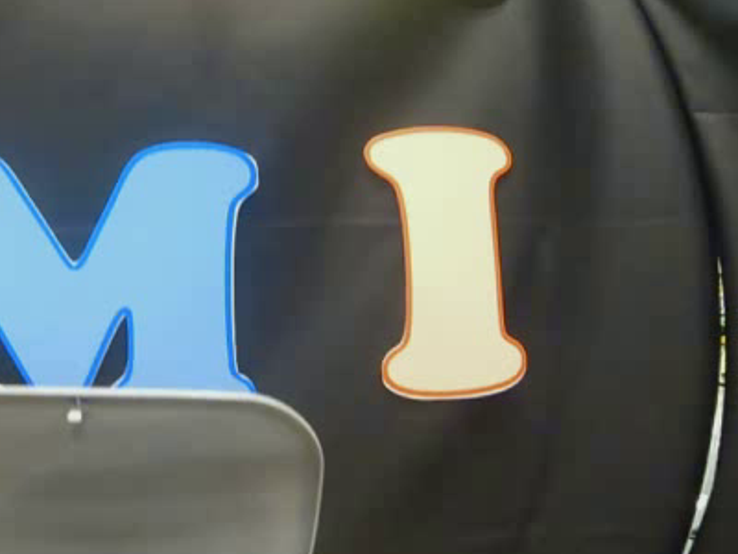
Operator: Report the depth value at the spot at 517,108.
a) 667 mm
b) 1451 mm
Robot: a
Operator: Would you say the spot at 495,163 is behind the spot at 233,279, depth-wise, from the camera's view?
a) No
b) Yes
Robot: b
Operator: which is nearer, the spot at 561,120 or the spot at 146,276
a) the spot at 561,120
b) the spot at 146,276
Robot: b
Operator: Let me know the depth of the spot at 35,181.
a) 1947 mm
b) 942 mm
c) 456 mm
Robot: c
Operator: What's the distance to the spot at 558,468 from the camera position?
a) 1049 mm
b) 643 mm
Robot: b
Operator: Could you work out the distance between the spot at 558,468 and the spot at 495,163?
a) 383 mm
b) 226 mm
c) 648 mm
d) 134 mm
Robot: a
